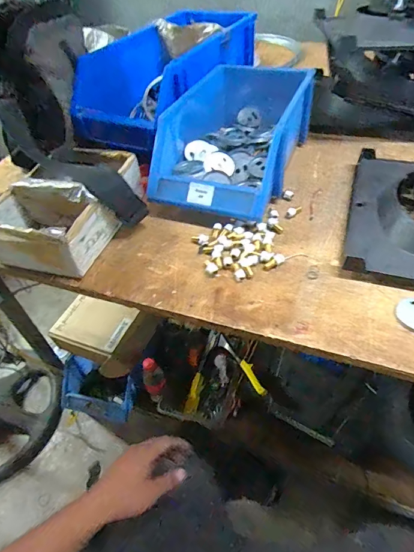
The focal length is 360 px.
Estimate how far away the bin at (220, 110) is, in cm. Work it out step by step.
Edge pixels: (154, 140), (305, 140)
True size ≈ 26.5 cm
Size in pixels = 305 − 154 = 151 px
Distance = focal length × true size / size in pixels = 360 × 26.5 / 151 = 63.2 cm
